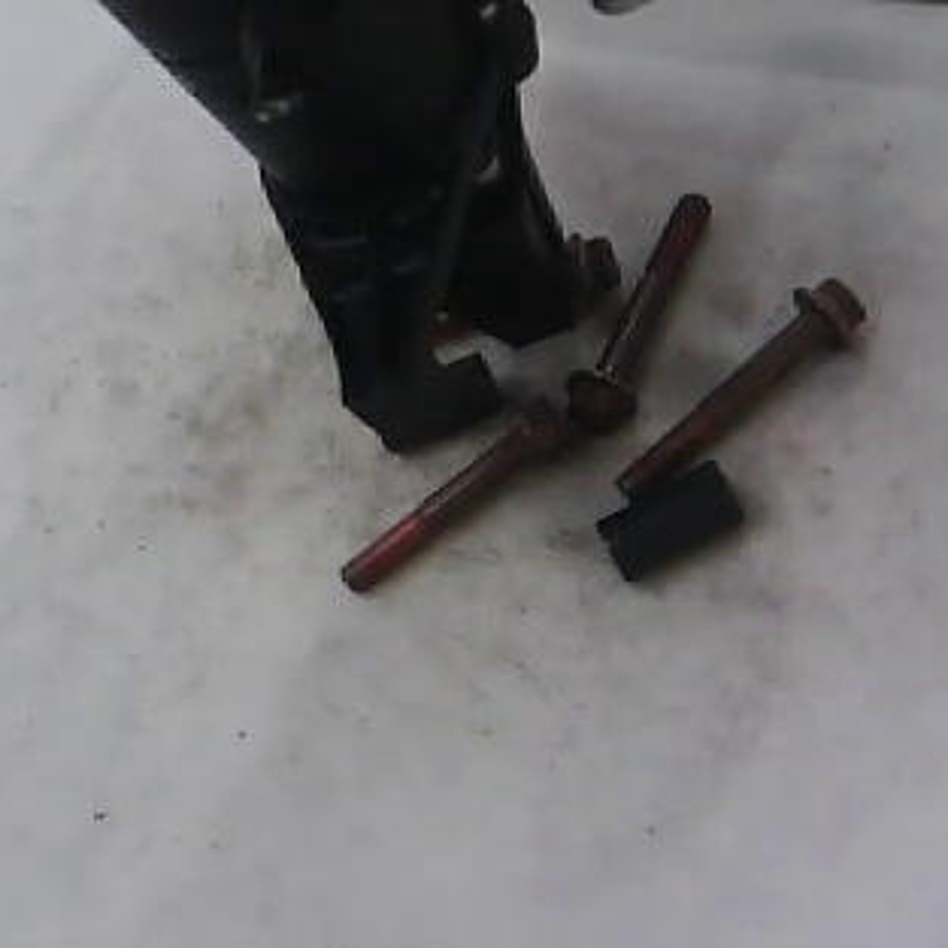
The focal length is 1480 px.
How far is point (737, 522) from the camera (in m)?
0.375
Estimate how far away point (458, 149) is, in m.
0.332
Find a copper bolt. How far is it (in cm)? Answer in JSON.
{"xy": [601, 392], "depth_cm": 39.5}
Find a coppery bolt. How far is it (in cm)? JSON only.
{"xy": [831, 319], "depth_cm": 38.0}
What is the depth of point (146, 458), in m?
0.466
